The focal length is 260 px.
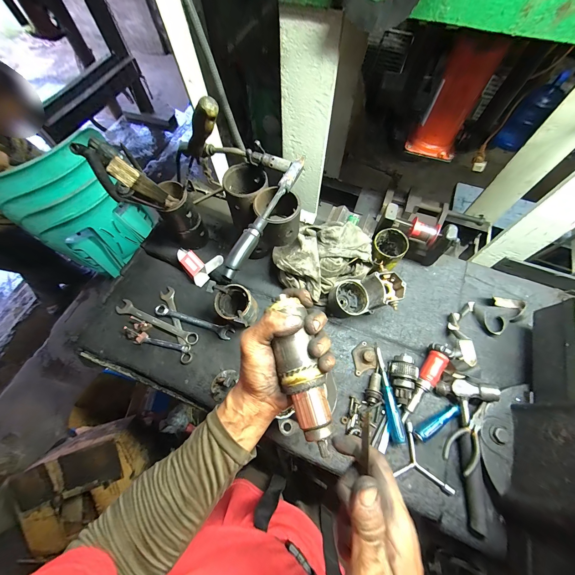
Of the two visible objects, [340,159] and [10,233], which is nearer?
[340,159]

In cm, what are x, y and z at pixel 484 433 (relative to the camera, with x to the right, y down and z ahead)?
(37.4, 27.7, 48.6)

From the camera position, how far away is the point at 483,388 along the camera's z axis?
513 millimetres

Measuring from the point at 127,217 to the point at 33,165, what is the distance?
42.6 centimetres

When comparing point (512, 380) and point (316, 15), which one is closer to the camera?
point (316, 15)

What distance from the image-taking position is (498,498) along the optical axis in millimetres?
451

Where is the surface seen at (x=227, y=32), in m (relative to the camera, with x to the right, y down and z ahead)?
(-0.386, -1.644, 1.649)

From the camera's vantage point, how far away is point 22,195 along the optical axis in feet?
2.48

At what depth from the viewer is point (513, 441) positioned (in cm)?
47.9

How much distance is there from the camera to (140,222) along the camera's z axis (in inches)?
47.13

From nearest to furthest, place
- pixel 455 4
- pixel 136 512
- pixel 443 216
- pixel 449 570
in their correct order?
pixel 136 512 → pixel 455 4 → pixel 443 216 → pixel 449 570

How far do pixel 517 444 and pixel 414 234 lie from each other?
0.45 meters

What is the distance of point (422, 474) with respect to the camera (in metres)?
0.49

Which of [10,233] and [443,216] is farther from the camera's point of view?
[10,233]

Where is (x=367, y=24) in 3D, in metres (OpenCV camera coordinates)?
(0.140, -0.456, 0.444)

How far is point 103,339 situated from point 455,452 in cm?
80.8

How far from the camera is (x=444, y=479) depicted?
1.602 ft

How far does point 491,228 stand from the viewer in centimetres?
101.4

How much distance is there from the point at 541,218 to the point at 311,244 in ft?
1.96

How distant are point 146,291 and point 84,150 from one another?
35.4 cm

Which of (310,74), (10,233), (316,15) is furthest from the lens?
(10,233)

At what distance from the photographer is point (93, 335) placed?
0.62 meters

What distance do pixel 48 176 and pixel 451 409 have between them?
1.21 m
